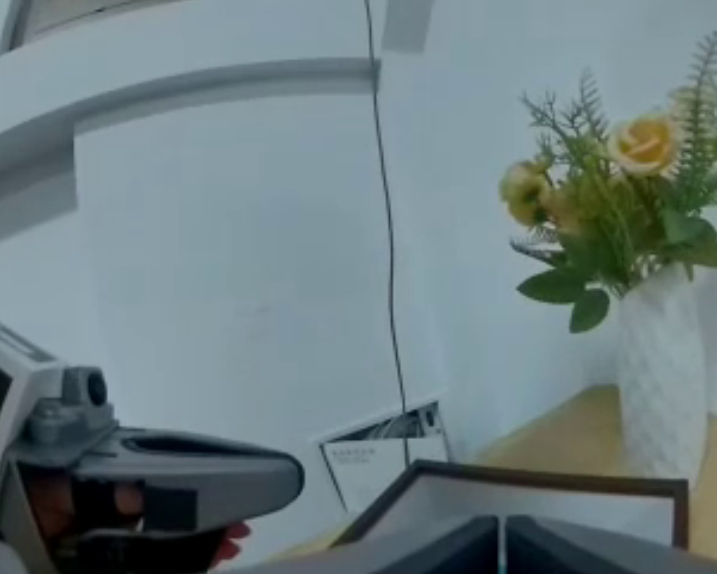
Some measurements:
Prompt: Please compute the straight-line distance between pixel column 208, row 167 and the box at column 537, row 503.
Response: 80.5 cm

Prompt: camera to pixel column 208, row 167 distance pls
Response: 75.9 cm

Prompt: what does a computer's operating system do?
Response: it manages the hardware and lets other programs run on the computer.

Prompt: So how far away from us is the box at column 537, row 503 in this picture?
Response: 17.7 cm

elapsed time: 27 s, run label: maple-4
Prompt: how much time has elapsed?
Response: 27 s

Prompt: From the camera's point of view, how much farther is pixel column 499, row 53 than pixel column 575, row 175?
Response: 32.7 cm

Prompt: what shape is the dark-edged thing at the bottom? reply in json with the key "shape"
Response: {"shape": "rectangular"}

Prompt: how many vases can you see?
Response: there's just one vase.

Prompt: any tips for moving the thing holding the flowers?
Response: grip it gently around the middle and keep it upright so it doesn't tip over or spill the flowers.

